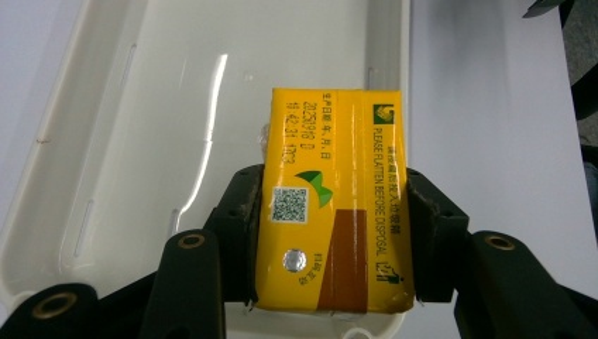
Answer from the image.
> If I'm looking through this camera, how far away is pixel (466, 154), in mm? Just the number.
211
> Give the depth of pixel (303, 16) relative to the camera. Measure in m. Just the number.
0.238
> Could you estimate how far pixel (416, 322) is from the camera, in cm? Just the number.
18.3
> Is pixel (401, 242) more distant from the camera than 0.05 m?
yes
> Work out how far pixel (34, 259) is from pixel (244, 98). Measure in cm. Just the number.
15.7
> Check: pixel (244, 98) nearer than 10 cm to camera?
no
